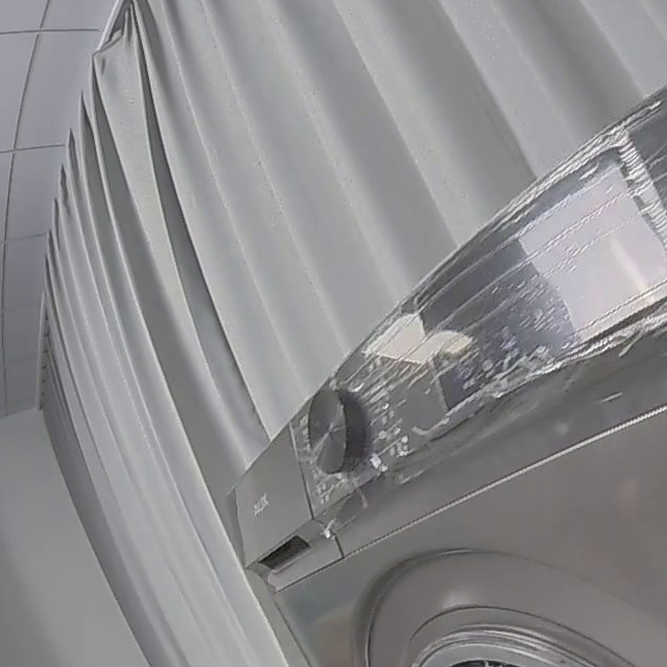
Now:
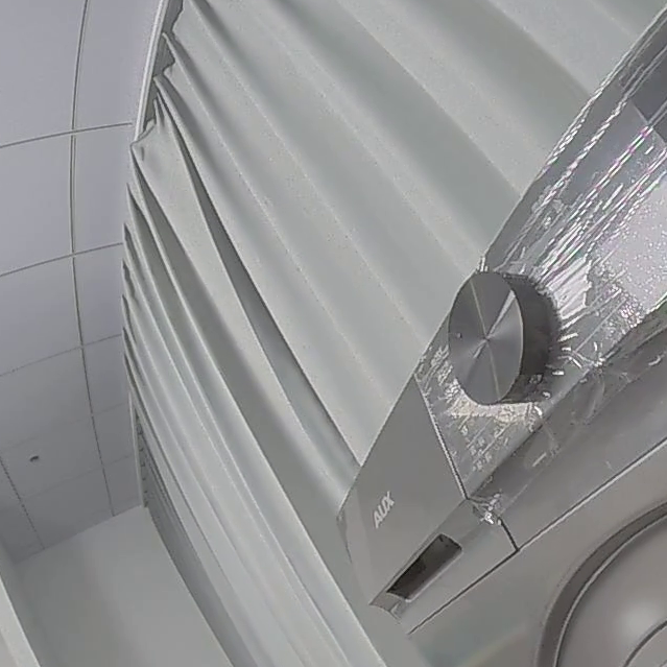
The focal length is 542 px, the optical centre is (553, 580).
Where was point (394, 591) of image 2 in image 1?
[264, 562]
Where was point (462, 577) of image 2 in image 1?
[309, 565]
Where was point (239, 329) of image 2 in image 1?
[165, 266]
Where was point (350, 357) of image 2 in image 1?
[265, 319]
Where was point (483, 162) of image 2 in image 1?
[421, 186]
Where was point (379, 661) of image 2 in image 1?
[254, 604]
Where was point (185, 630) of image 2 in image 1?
[66, 546]
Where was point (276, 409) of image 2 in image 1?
[188, 352]
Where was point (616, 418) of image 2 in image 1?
[400, 496]
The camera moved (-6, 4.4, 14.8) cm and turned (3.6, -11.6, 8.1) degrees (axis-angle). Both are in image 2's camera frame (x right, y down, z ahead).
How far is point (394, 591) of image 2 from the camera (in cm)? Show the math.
Same point in image 1: (264, 562)
Lens distortion: too large to triangulate
Estimated depth ≈ 42.6 cm
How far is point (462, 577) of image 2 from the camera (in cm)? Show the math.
Same point in image 1: (309, 565)
Lens distortion: too large to triangulate
Estimated depth ≈ 35.1 cm
